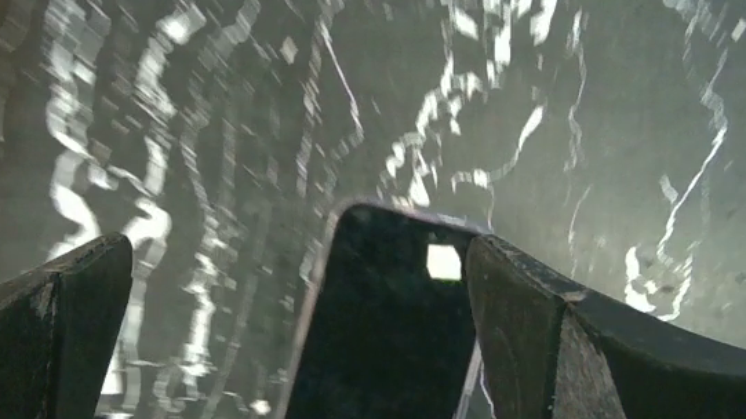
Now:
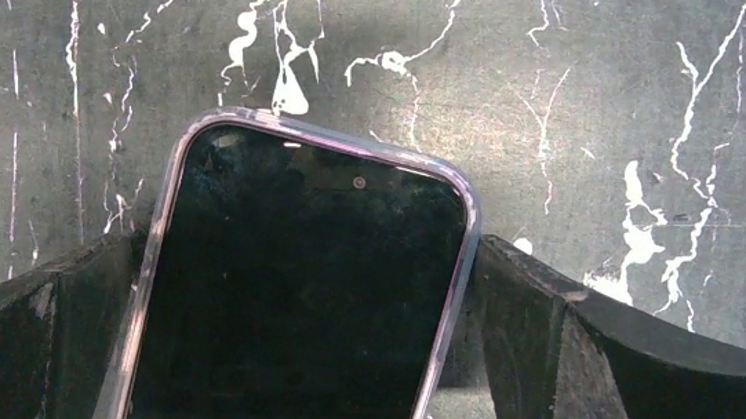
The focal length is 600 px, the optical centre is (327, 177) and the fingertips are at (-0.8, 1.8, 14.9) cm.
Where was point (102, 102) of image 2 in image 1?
[315, 188]
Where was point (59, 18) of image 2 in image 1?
[298, 142]
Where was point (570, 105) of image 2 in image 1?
[589, 211]
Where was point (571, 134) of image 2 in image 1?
[590, 229]
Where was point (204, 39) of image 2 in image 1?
[374, 159]
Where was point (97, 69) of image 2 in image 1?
[314, 170]
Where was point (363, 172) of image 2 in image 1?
[443, 240]
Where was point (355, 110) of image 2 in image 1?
[456, 206]
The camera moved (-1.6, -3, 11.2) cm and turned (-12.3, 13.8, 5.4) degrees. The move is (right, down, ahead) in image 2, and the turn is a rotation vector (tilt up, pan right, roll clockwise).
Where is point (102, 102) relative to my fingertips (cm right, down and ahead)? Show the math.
Same point in image 1: (315, 188)
Lens distortion: small
Without the rotation = (315, 188) rotated by (12.3, -13.8, -5.4) degrees = (160, 64)
Shift in x = 160 - 102 = 58 px
Pixels from centre = 160 - 327 = -167 px
Depth = (focal length × move right - pixels from centre × move ahead) / shift = (600 × (-1.6) - (-167) × 11.2) / 58 = (-960 - (-1870.4)) / 58 = 910.4 / 58 = 15.7 cm
Right of the camera = (x - centre x) × depth / focal length = (102 - 327) × 15.7 / 600 = -5.9 cm
Down from the camera = (y - centre y) × depth / focal length = (102 - 177) × 15.7 / 600 = -2.0 cm
Offset = (right, down, depth) - fingertips = (-5.9, -2.0, 15.7) - (-0.8, 1.8, 14.9) = (-5.1, -3.8, 0.8) cm
Between the fingers? no
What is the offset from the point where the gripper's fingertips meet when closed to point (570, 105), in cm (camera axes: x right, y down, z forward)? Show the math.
Same point in image 1: (589, 211)
Lens distortion: small
Without the rotation = (589, 211) rotated by (12.3, -13.8, -5.4) degrees = (429, 66)
Shift in x = 429 - 570 = -141 px
Pixels from centre = 429 - 327 = 102 px
Depth = (focal length × move right - pixels from centre × move ahead) / shift = (600 × (-1.6) - 102 × 11.2) / (-141) = (-960 - 1142.4) / (-141) = -2102.4 / (-141) = 14.9 cm
Right of the camera = (x - centre x) × depth / focal length = (570 - 327) × 14.9 / 600 = 6.0 cm
Down from the camera = (y - centre y) × depth / focal length = (105 - 177) × 14.9 / 600 = -1.8 cm
Offset = (right, down, depth) - fingertips = (6.0, -1.8, 14.9) - (-0.8, 1.8, 14.9) = (6.8, -3.6, 0.0) cm
Between the fingers? no
